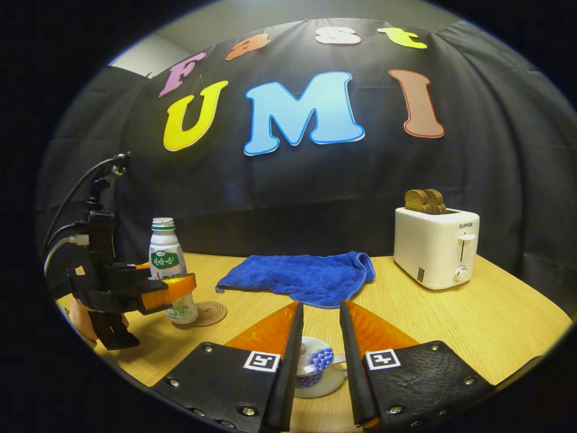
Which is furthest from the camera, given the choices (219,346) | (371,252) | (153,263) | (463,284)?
(371,252)

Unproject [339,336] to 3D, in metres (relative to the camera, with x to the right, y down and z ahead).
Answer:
(0.065, 0.191, 0.214)

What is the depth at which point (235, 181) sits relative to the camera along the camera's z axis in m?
0.61

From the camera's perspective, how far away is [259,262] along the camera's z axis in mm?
515

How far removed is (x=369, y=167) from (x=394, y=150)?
0.342 ft

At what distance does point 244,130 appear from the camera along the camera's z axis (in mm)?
577

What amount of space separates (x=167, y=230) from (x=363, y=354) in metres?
0.28

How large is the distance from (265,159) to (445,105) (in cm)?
67.6

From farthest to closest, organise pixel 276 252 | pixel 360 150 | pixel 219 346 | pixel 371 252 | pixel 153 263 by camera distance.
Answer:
pixel 276 252 → pixel 371 252 → pixel 360 150 → pixel 153 263 → pixel 219 346

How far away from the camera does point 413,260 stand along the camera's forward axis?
33.4 cm

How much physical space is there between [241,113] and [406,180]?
0.60m

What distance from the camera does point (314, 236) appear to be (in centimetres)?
57.5

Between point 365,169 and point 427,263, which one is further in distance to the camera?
point 365,169

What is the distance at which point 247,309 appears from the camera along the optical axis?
31.7 centimetres

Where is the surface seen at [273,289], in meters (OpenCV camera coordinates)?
(-0.035, 0.173, 0.378)

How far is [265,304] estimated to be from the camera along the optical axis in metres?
0.33

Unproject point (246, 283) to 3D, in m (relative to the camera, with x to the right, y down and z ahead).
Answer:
(-0.096, 0.165, 0.395)

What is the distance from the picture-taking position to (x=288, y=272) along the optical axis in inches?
16.13

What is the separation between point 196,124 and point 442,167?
0.87 metres

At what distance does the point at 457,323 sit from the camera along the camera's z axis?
0.15 metres

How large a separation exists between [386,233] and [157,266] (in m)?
0.57

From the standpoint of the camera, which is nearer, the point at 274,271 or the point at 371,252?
the point at 274,271

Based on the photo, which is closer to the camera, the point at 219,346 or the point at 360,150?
the point at 219,346
